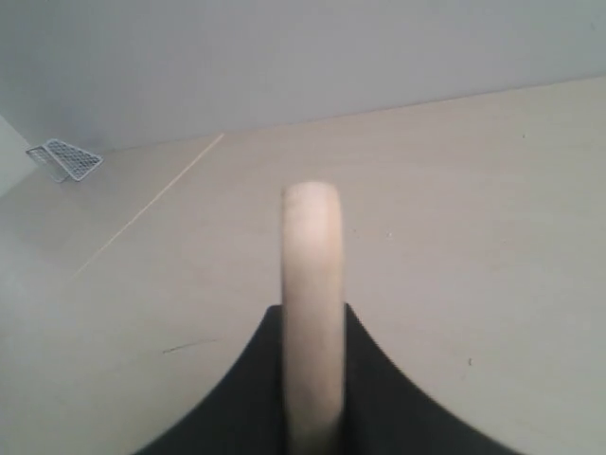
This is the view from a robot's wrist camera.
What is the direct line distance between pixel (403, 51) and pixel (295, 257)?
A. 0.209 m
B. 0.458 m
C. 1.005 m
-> B
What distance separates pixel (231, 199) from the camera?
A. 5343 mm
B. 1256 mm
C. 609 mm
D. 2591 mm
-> C
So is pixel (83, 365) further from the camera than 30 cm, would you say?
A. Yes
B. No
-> A
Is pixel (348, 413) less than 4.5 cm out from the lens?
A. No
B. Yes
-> A
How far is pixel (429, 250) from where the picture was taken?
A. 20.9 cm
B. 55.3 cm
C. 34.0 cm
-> C
